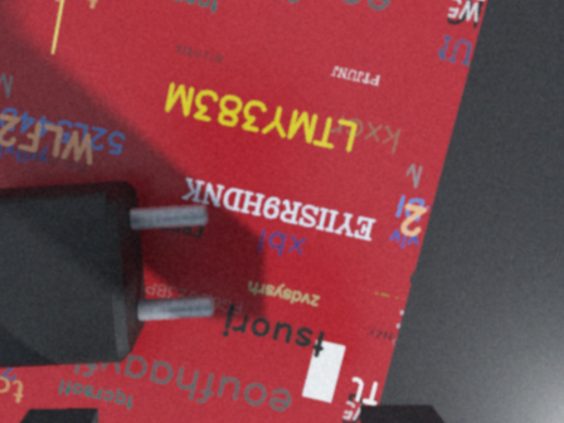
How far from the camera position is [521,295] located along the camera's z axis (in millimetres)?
164

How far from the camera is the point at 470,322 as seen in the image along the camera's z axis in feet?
0.538

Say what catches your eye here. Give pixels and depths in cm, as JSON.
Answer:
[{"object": "charger", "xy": [57, 273], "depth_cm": 9.9}, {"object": "book", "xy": [180, 98], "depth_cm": 12.3}]

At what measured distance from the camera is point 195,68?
0.122 metres

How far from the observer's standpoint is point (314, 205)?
5.06 inches

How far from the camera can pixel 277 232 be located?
12.9 cm

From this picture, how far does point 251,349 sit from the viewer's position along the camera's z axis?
13.2cm

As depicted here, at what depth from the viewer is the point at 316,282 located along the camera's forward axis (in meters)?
0.131

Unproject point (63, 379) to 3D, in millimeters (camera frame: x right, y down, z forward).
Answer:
(-52, 40, 129)

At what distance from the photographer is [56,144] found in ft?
0.399
